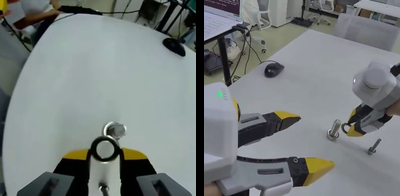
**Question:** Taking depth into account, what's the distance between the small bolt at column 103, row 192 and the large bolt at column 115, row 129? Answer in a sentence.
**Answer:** A straight line from the small bolt at column 103, row 192 to the large bolt at column 115, row 129 would be 12.4 cm long.

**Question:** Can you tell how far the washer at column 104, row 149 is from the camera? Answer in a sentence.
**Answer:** The washer at column 104, row 149 is at a depth of 18.6 cm.

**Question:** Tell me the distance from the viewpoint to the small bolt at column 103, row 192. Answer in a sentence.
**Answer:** Judging by eye, the small bolt at column 103, row 192 is 13.7 cm from the camera.

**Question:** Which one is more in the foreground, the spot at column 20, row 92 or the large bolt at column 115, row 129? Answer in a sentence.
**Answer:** Of the spot at column 20, row 92 and the large bolt at column 115, row 129, the one in front from the camera's view is the large bolt at column 115, row 129.

